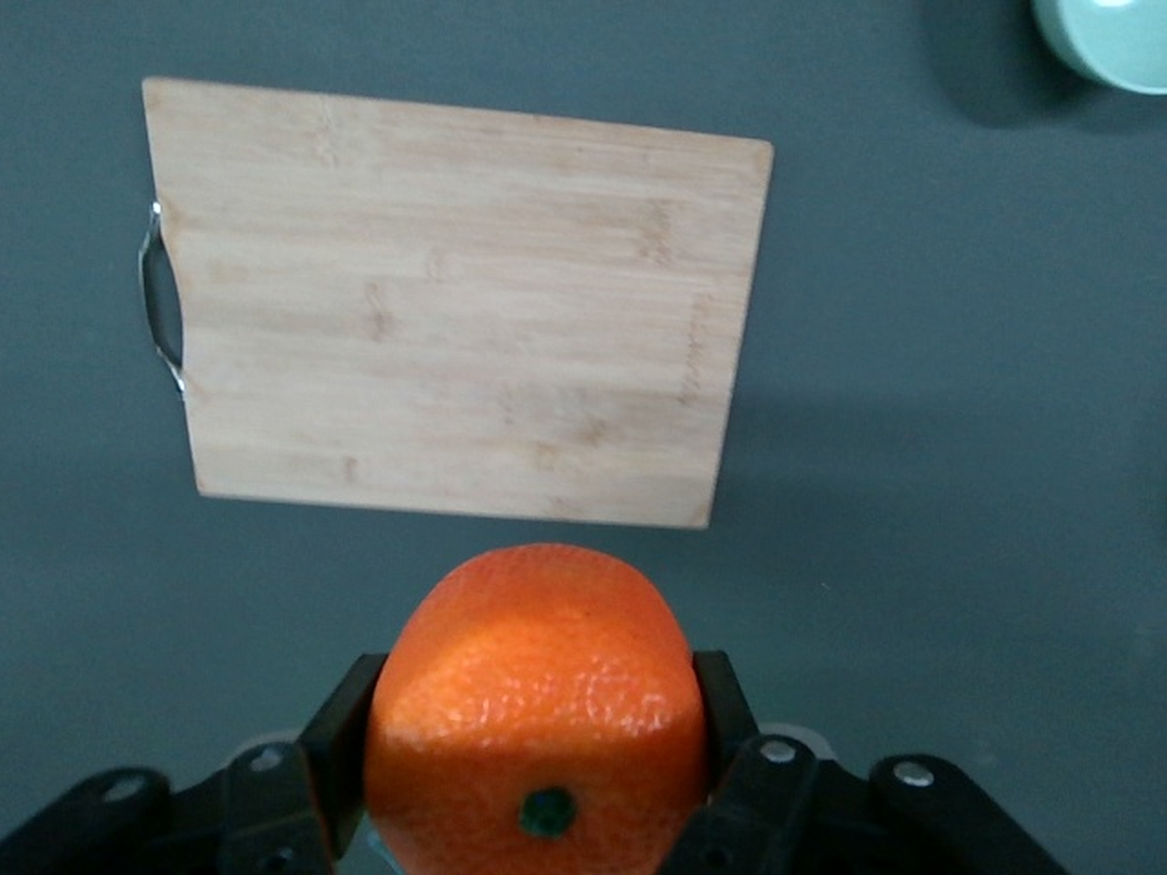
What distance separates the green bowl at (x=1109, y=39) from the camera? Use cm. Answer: Around 36.2 centimeters.
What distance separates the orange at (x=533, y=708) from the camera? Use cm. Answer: Around 12.1 centimeters.
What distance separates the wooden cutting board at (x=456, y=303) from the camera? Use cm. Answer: Around 40.8 centimeters.
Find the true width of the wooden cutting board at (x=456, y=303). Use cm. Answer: roughly 32.6 centimeters
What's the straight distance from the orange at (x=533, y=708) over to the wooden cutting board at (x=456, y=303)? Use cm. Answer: The distance is about 32.1 centimeters.
